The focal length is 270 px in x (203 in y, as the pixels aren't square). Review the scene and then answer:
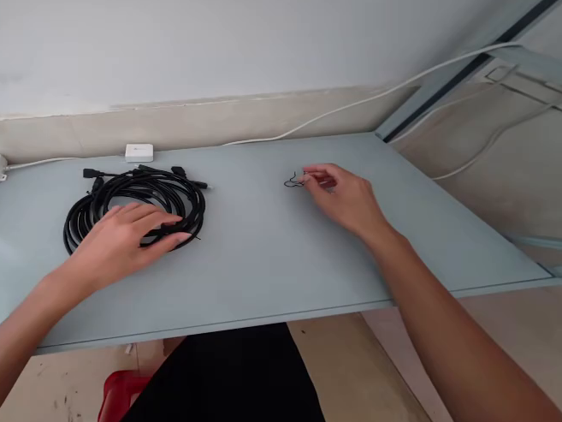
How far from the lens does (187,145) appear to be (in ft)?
1.68

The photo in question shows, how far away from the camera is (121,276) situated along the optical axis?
0.28 metres

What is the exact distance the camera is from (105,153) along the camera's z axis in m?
0.44

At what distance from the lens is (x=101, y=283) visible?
10.40 inches

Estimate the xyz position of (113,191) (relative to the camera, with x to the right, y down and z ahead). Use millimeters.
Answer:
(-247, -31, 370)

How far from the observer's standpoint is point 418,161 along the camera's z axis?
2.898 ft

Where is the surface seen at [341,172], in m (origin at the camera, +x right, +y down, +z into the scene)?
(0.082, -0.076, 0.469)

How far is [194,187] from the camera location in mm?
424

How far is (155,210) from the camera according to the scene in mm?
309

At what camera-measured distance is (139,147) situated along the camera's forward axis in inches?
17.38

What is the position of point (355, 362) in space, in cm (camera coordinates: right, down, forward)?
(16.7, 54.8, 103.4)

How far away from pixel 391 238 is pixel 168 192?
30.3 centimetres

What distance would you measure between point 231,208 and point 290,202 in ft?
0.34

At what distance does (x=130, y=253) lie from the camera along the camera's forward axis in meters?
0.28
